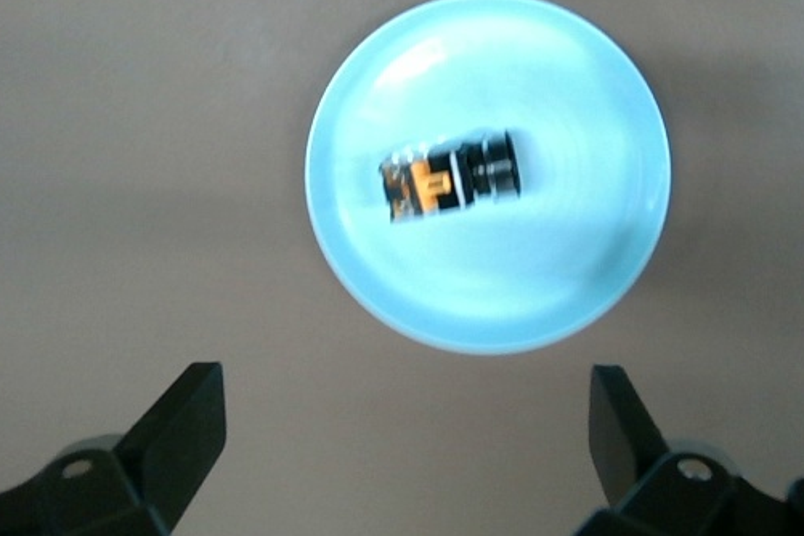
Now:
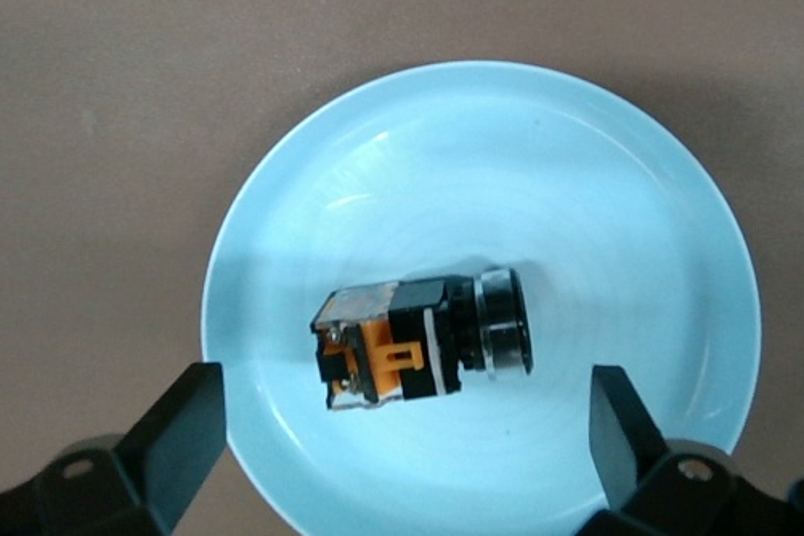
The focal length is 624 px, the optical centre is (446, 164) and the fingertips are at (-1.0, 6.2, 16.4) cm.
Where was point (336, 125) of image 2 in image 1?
[387, 42]
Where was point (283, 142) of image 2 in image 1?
[352, 55]
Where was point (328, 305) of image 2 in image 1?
[387, 160]
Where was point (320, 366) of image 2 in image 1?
[385, 193]
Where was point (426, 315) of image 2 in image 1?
[451, 156]
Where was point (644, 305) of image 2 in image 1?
[597, 156]
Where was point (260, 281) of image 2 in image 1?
[340, 153]
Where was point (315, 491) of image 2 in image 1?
[382, 284]
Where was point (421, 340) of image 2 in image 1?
[449, 172]
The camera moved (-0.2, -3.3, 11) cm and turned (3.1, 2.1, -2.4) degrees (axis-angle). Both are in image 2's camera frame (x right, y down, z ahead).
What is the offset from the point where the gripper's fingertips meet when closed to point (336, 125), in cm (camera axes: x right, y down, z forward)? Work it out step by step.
Same point in image 1: (387, 42)
Lens distortion: small
With the camera's turn undone = (387, 42) rotated by (-3.1, -2.1, 2.4) degrees = (369, 73)
Shift in y = 73 - 125 = -52 px
Pixels from centre = 73 - 164 = -91 px
Depth = (focal length × move down - pixels from centre × move ahead) / shift = (624 × (-3.3) - (-91) × 11) / (-52) = (-2059.2 - (-1001)) / (-52) = -1058.2 / (-52) = 20.4 cm
Right of the camera = (x - centre x) × depth / focal length = (336 - 446) × 20.4 / 624 = -3.6 cm
Down from the camera = (y - centre y) × depth / focal length = (125 - 164) × 20.4 / 624 = -1.3 cm
From the fingertips = (right, down, depth) - fingertips = (-3.6, -1.3, 20.4) - (-1.0, 6.2, 16.4) = (-2.6, -7.5, 4.0) cm
Between the fingers? no
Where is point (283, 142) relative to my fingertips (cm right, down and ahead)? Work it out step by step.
Same point in image 1: (352, 55)
Lens distortion: small
With the camera's turn undone = (352, 55) rotated by (-3.1, -2.1, 2.4) degrees = (333, 85)
Shift in y = 85 - 142 = -57 px
Pixels from centre = 85 - 164 = -79 px
Depth = (focal length × move down - pixels from centre × move ahead) / shift = (624 × (-3.3) - (-79) × 11) / (-57) = (-2059.2 - (-869)) / (-57) = -1190.2 / (-57) = 20.9 cm
Right of the camera = (x - centre x) × depth / focal length = (283 - 446) × 20.9 / 624 = -5.5 cm
Down from the camera = (y - centre y) × depth / focal length = (142 - 164) × 20.9 / 624 = -0.7 cm
From the fingertips = (right, down, depth) - fingertips = (-5.5, -0.7, 20.9) - (-1.0, 6.2, 16.4) = (-4.5, -6.9, 4.5) cm
Between the fingers? no
